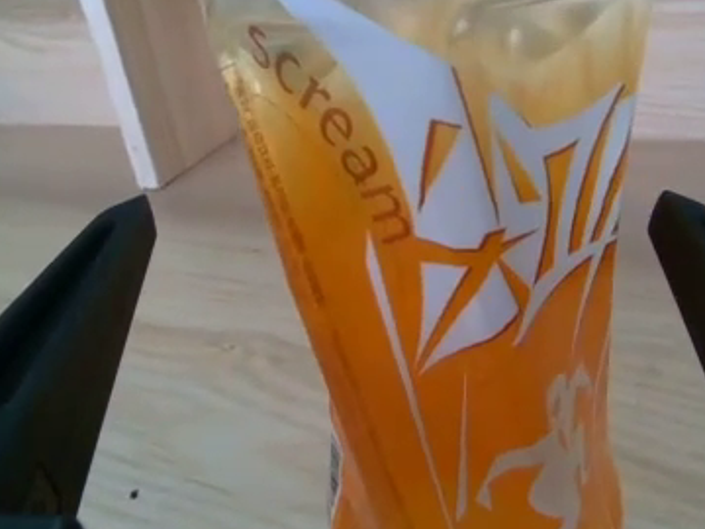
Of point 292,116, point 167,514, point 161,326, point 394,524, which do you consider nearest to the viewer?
point 292,116

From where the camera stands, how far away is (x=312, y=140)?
0.257 feet

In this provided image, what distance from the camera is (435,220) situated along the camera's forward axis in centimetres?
7.9

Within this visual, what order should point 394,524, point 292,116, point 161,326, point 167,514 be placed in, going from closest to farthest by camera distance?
point 292,116 < point 394,524 < point 167,514 < point 161,326

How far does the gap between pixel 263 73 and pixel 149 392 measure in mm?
178

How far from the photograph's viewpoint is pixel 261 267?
11.41 inches

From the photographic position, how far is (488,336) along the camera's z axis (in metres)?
0.090

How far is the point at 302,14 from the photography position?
2.69 inches

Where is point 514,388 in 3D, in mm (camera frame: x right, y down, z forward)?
(24, 19, 96)

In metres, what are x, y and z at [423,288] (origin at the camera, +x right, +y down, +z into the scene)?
(0.010, 0.003, 0.086)

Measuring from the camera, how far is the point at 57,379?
0.083 meters

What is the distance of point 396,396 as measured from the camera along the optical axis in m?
0.099

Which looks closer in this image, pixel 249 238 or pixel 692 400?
pixel 692 400

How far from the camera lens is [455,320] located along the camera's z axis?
0.290ft

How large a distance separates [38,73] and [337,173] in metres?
0.520

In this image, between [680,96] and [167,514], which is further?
[680,96]

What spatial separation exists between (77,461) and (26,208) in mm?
351

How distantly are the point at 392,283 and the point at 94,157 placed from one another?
419 millimetres

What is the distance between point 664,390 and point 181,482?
0.148 meters

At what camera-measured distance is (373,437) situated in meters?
0.107

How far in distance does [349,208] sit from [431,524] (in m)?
0.062

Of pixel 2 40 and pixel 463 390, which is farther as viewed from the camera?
pixel 2 40

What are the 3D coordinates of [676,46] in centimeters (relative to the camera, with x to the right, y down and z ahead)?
(16.6, -11.2, 32.0)
